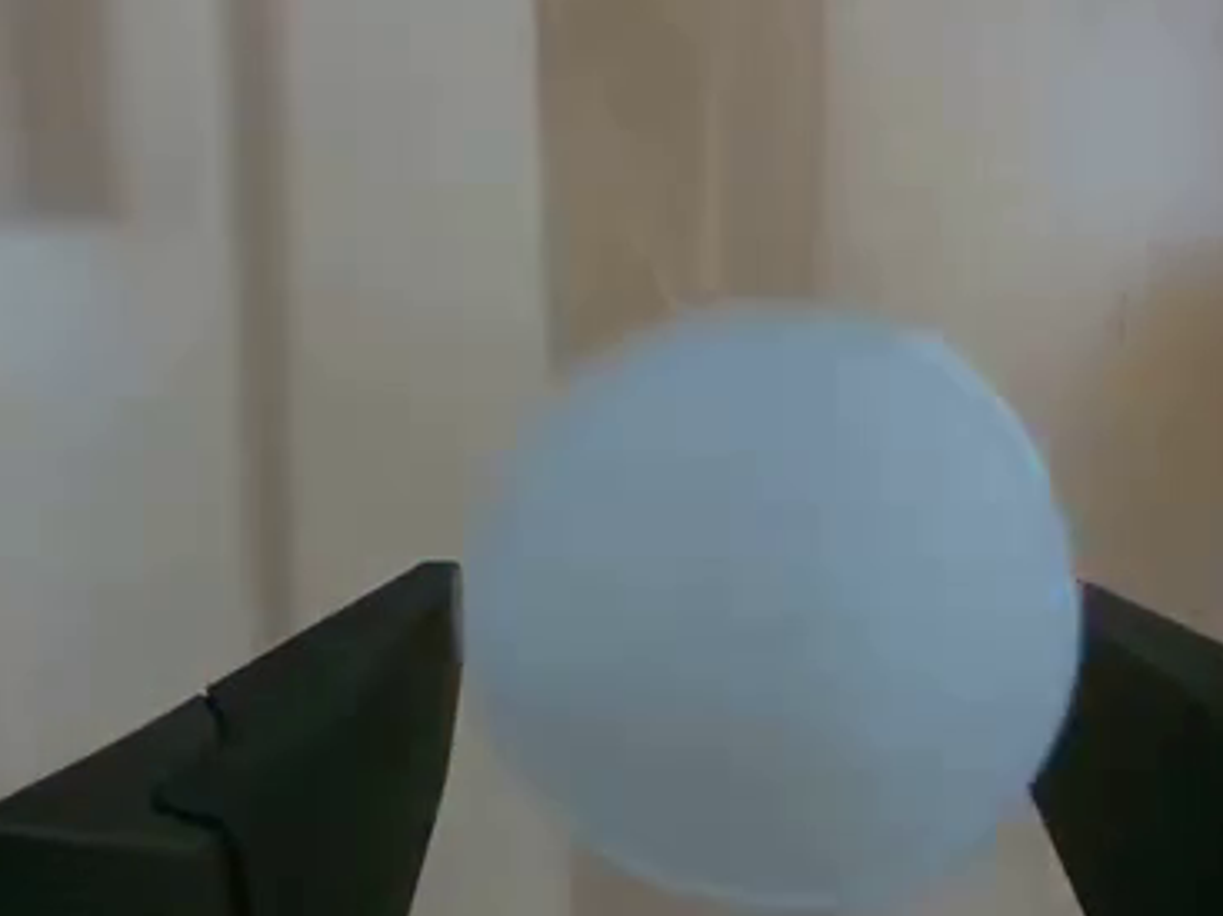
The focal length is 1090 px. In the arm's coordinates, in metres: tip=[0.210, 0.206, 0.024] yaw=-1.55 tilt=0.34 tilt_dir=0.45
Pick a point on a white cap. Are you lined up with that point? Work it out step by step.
White cap: pixel (774, 604)
Going straight down, the gripper lands at: (728, 600)
Gap right in the image ≈ 0.004 m
Gap up in the image ≈ 0.005 m
Image right, in the arm's axes = (cos(yaw), sin(yaw)) = (cos(-1.55), sin(-1.55)) = (0.021, -1.000)
Image up, in the arm's axes = (-sin(yaw), cos(yaw)) = (1.000, 0.021)
Move = gap right * image right + gap up * image up = 0.004 * (0.021, -1.000) + 0.005 * (1.000, 0.021) = (0.005, -0.004) m
Target = tip + move = (0.210, 0.206) + (0.005, -0.004) = (0.215, 0.202) m
Length of the move = sqrt(0.005^2 + (-0.004)^2) = 0.006 m
Lined up (within 0.02 m)? 0.006 < 0.02, so yes
